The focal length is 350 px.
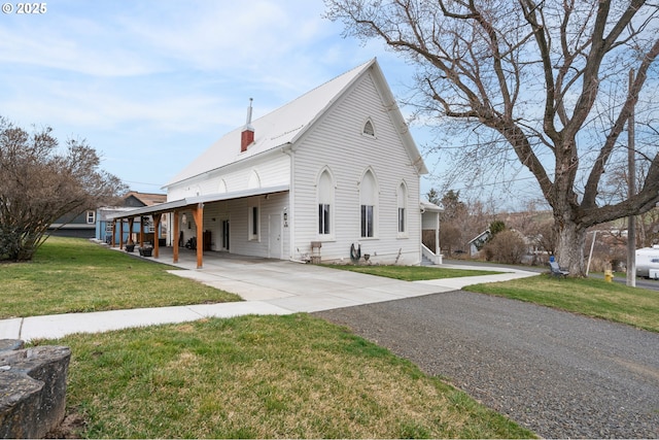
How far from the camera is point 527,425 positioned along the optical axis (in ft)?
10.6

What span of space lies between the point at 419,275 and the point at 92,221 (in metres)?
45.1

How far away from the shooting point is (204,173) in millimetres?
23906

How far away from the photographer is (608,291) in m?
11.4

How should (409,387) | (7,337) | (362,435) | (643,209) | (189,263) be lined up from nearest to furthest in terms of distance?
(362,435), (409,387), (7,337), (643,209), (189,263)

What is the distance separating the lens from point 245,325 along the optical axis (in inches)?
205

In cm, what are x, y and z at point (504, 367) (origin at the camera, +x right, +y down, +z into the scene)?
(220, 186, 448)

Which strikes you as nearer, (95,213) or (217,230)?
(217,230)

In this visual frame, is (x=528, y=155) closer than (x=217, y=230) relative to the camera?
Yes

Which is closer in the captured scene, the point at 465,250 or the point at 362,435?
the point at 362,435

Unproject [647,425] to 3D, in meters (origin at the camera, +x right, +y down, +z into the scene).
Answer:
(3.02, 1.95, 3.38)

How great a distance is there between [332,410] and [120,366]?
211 cm

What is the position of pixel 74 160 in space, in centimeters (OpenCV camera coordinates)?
(-1093, -256, 1522)

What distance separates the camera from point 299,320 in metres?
5.71

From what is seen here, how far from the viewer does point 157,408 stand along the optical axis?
9.27 ft

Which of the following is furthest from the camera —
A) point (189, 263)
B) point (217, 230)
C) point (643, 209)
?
point (217, 230)

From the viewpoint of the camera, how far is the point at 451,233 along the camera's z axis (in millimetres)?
37750

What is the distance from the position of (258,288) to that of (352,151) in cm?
1127

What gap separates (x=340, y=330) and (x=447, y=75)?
38.1 ft

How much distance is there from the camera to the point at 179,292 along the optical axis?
769 centimetres

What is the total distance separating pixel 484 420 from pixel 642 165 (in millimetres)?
19253

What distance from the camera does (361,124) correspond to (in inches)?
746

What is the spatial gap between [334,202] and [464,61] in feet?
26.9
